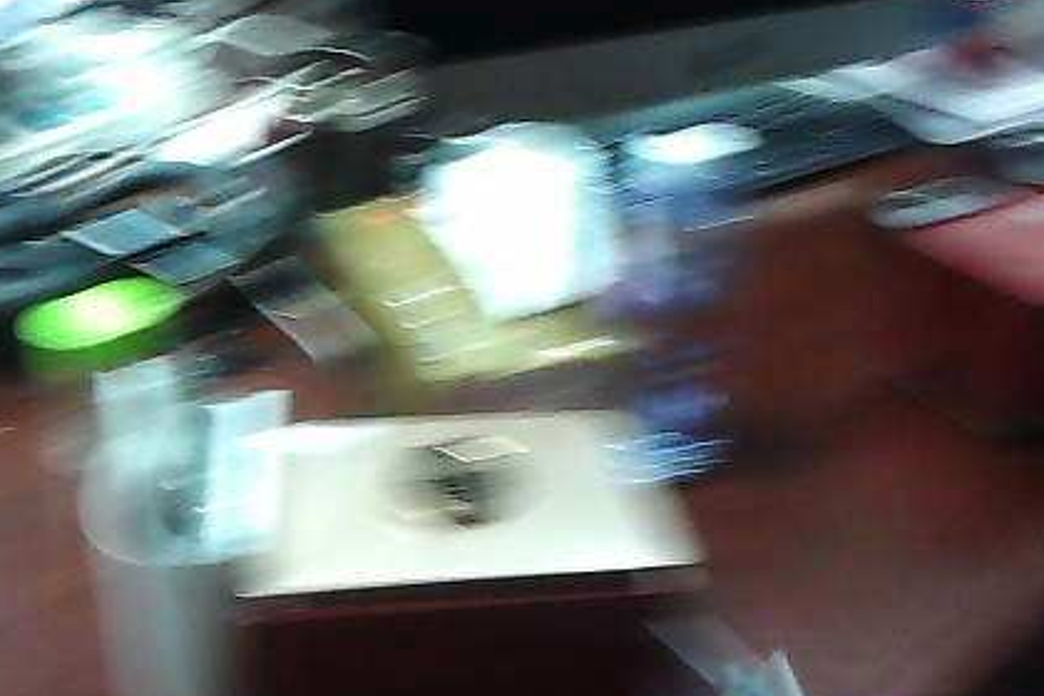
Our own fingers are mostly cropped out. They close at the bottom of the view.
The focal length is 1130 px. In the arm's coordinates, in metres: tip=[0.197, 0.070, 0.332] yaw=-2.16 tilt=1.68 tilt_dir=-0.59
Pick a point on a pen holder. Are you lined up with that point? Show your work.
Pen holder: at (170, 577)
Going straight down, the gripper lands: below the image
Error right in the image ≈ -0.090 m
Error up in the image ≈ 0.248 m
Image right, in the arm's axes = (cos(yaw), sin(yaw)) = (cos(-2.16), sin(-2.16)) = (-0.556, -0.831)
Image up, in the arm's axes = (-sin(yaw), cos(yaw)) = (0.831, -0.556)
Move = error right × image right + error up × image up = -0.090 × (-0.556, -0.831) + 0.248 × (0.831, -0.556) = (0.256, -0.063) m
New position = tip + move = (0.197, 0.070) + (0.256, -0.063) = (0.453, 0.007) m
Length of the move = √(0.256² + (-0.063)²) = 0.264 m
Lined up (within 0.02 m)? 0.264 ≥ 0.02, so no
